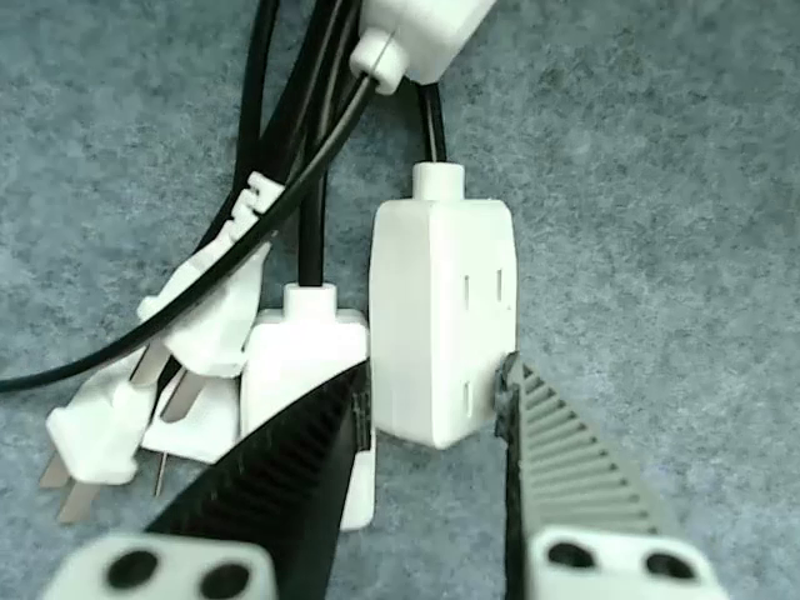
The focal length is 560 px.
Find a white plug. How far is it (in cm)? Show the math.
Position in the image: (443, 265)
Opposite edges: (443, 163), (443, 448)
Span in pixels = 448 - 163 = 285 px
True span ~ 5.6 cm
Distance from the camera = focal length * true span / span in pixels = 560 * 5.6 / 285 = 11.0 cm
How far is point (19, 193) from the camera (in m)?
0.123
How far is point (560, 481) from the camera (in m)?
0.090
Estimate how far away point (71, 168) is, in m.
0.123
